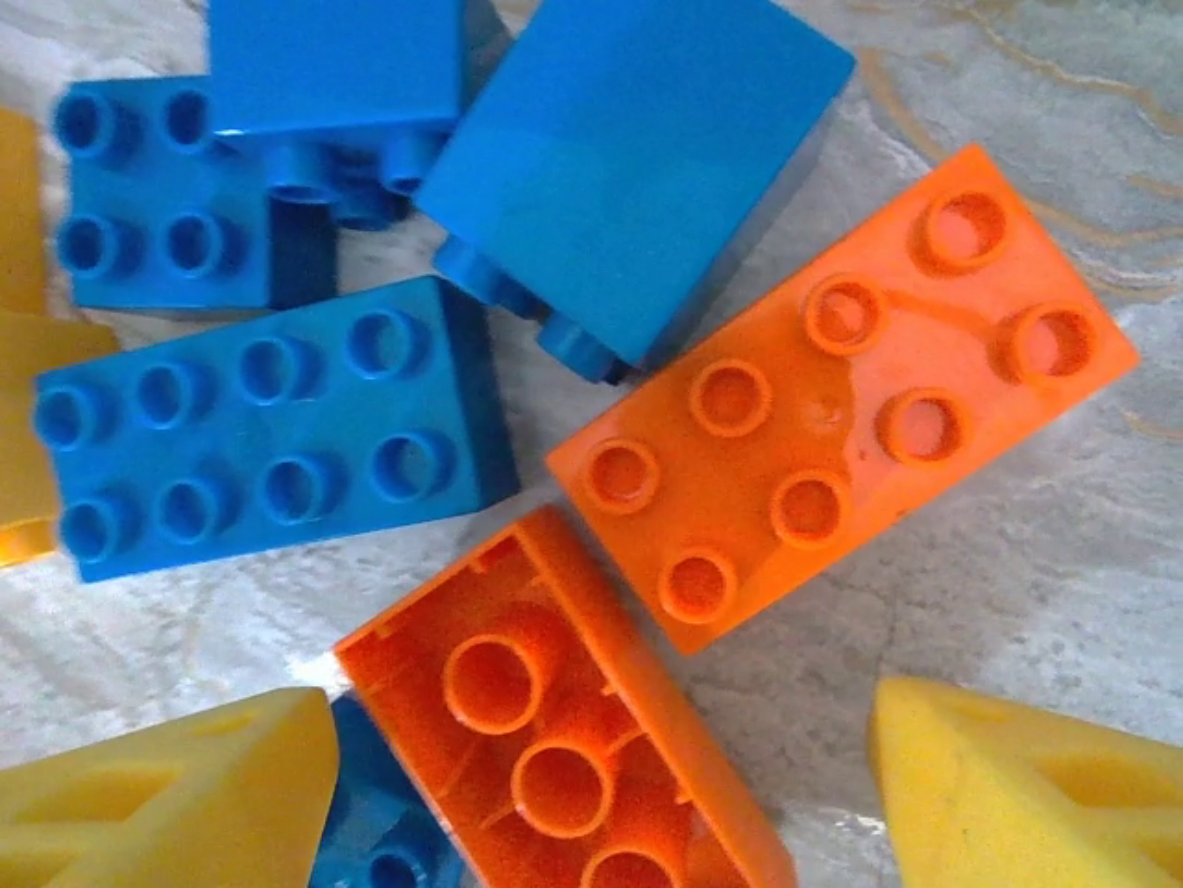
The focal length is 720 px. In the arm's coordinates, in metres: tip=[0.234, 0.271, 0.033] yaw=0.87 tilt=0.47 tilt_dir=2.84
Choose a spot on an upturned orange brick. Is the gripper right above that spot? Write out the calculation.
Upturned orange brick: at (553, 740)
Spot straight below the gripper: (603, 715)
Gap right in the picture ≈ -0.006 m
Gap up in the picture ≈ -0.002 m
Picture right, in the arm's axes = (cos(yaw), sin(yaw)) = (cos(0.87), sin(0.87)) = (0.645, 0.764)
Picture up, in the arm's axes = (-sin(yaw), cos(yaw)) = (-0.764, 0.645)
Move = gap right × picture right + gap up × picture up = -0.006 × (0.645, 0.764) + (-0.002) × (-0.764, 0.645) = (-0.002, -0.006) m
New position = tip + move = (0.234, 0.271) + (-0.002, -0.006) = (0.232, 0.265) m
Distance to move = √((-0.002)² + (-0.006)²) = 0.006 m
Lined up (within 0.02 m)? 0.006 < 0.02, so yes
